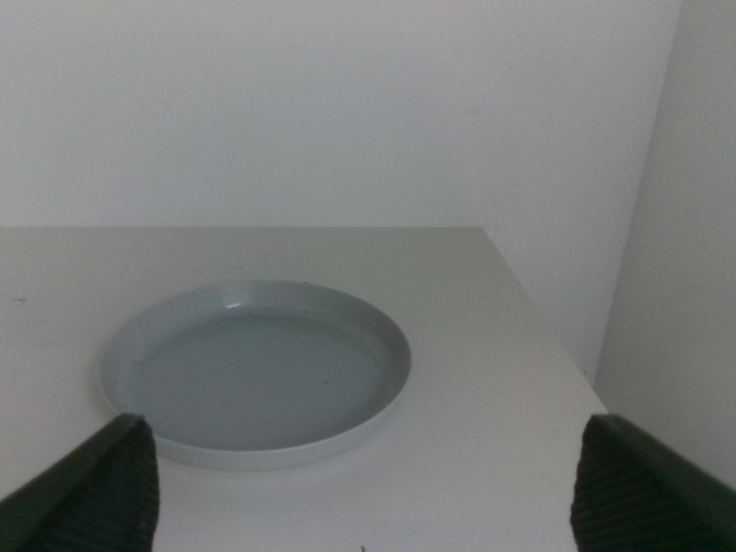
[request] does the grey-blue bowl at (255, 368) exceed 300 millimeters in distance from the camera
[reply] Yes.
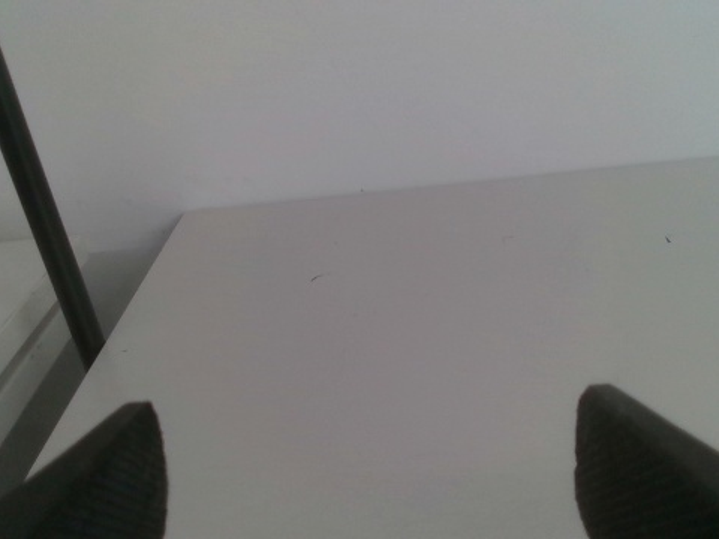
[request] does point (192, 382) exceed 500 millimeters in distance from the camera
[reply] No.
